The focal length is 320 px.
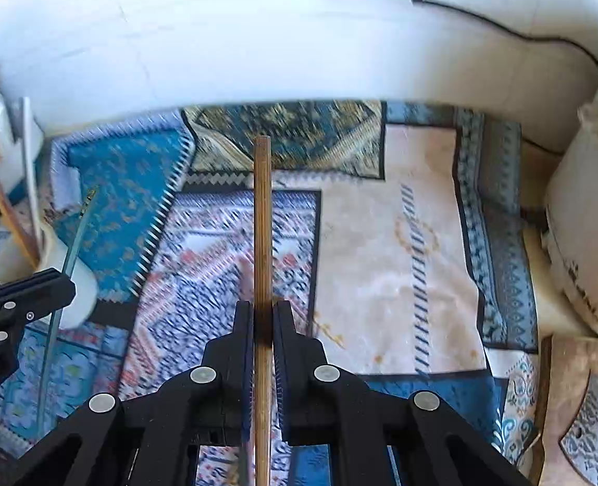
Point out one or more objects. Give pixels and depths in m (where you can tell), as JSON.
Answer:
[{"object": "teal chopstick", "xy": [74, 248]}, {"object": "wooden board", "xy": [579, 358]}, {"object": "white tiled wall", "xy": [266, 29], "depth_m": 0.271}, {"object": "brown wooden chopstick", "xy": [262, 212]}]

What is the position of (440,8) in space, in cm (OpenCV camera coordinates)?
(14.3, -21.7, 22.3)

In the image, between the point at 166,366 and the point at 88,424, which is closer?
the point at 88,424

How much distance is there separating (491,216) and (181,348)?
0.361 metres

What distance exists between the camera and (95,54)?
0.287 metres

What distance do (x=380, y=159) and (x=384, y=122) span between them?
0.046 meters

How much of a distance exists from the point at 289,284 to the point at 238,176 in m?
0.153

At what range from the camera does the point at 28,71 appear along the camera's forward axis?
29.0 cm

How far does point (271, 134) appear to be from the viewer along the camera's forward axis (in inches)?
14.81

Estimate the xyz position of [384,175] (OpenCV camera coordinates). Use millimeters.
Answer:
(102, -78, 364)

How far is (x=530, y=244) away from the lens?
0.307 metres

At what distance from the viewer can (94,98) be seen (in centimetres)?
34.6

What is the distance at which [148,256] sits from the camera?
31.7 cm

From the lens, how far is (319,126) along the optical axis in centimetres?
35.7

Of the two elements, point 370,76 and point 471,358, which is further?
point 370,76

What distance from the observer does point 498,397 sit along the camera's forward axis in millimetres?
228

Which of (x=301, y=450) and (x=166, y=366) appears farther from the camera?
(x=166, y=366)

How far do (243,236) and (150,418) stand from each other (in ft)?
0.881
